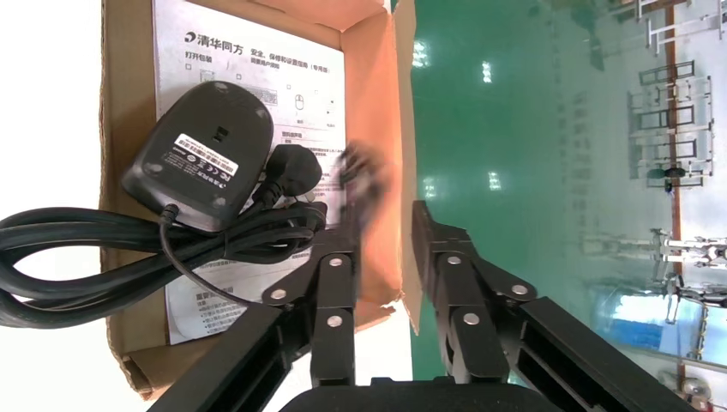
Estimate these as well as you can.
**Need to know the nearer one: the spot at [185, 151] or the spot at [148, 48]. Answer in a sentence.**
The spot at [185, 151] is closest.

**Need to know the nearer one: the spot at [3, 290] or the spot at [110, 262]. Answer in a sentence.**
The spot at [3, 290] is closest.

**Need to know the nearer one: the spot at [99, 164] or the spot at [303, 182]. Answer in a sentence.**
The spot at [99, 164] is closest.

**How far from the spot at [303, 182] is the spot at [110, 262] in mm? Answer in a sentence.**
My estimate is 116 millimetres.

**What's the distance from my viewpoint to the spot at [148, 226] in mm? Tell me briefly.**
Around 170 millimetres.

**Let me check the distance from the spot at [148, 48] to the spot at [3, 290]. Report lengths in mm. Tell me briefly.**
Estimated: 142 millimetres.

